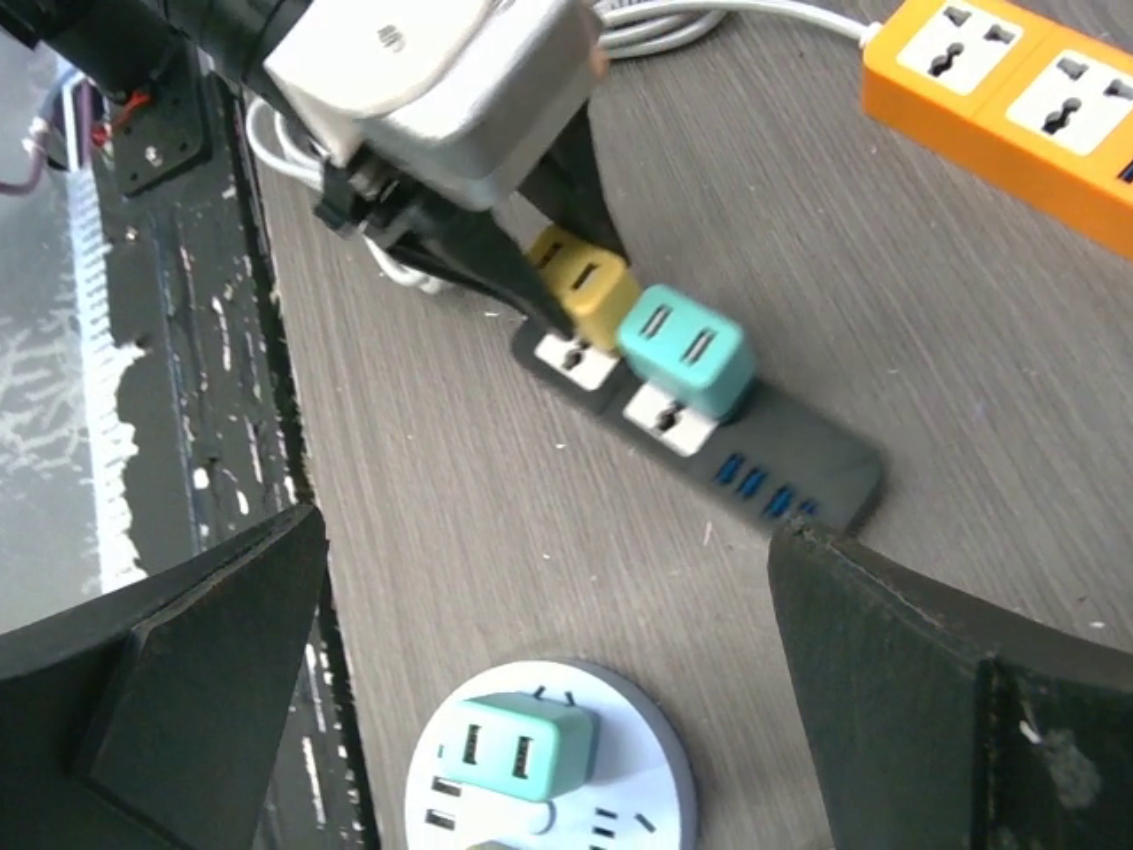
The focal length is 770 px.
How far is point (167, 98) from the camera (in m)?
0.492
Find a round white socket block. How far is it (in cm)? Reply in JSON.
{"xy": [629, 810], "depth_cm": 26.7}
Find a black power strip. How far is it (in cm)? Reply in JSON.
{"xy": [786, 468], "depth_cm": 29.3}
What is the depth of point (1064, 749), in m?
0.063
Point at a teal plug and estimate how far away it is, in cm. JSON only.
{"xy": [519, 739], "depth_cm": 24.1}
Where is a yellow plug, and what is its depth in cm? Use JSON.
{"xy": [588, 275], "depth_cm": 27.7}
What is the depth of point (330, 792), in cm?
33.8
